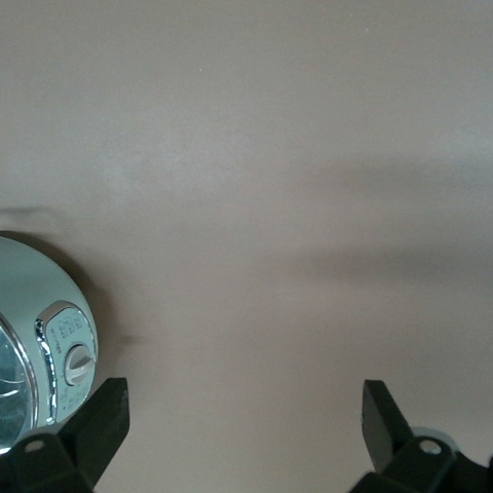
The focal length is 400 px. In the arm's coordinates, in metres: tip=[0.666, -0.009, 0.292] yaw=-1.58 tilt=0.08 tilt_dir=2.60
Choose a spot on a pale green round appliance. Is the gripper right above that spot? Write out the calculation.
Pale green round appliance: pixel (19, 343)
Where the gripper would land: (272, 263)
Gap right in the picture ≈ -0.218 m
Gap up in the picture ≈ -0.044 m
Picture right, in the arm's axes = (cos(yaw), sin(yaw)) = (cos(-1.58), sin(-1.58)) = (-0.009, -1.000)
Picture up, in the arm's axes = (-sin(yaw), cos(yaw)) = (1.000, -0.009)
Move = gap right × picture right + gap up × picture up = -0.218 × (-0.009, -1.000) + (-0.044) × (1.000, -0.009) = (-0.042, 0.218) m
Goal = tip + move = (0.666, -0.009) + (-0.042, 0.218) = (0.624, 0.209) m
Length of the move = √((-0.042)² + 0.218²) = 0.222 m
Lined up (within 0.02 m)? 0.222 ≥ 0.02, so no
